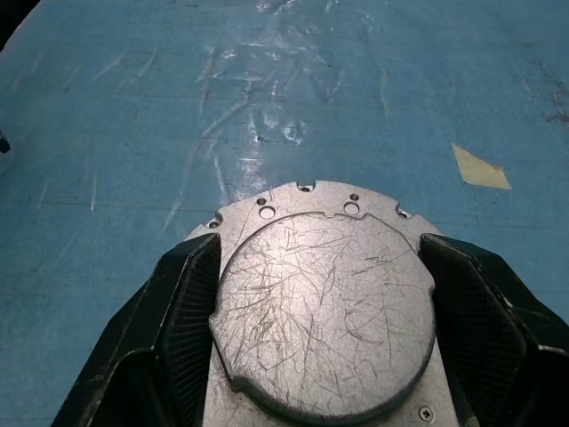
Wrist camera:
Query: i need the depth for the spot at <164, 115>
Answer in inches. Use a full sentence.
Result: The z-distance from the camera to the spot at <164, 115> is 7.4 inches.
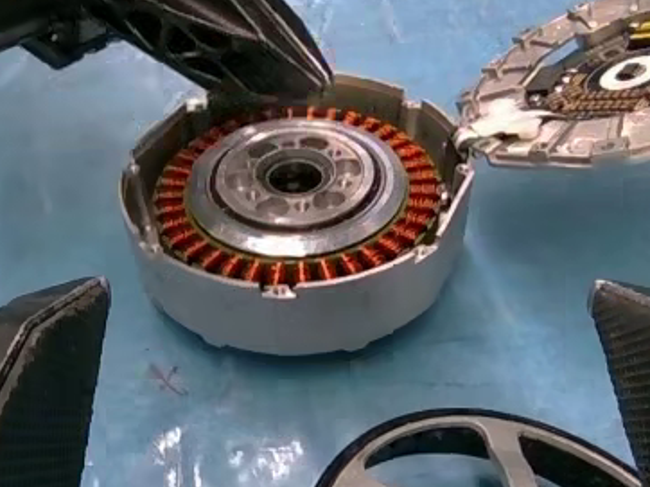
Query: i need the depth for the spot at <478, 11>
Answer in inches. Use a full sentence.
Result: The z-distance from the camera to the spot at <478, 11> is 12.8 inches.
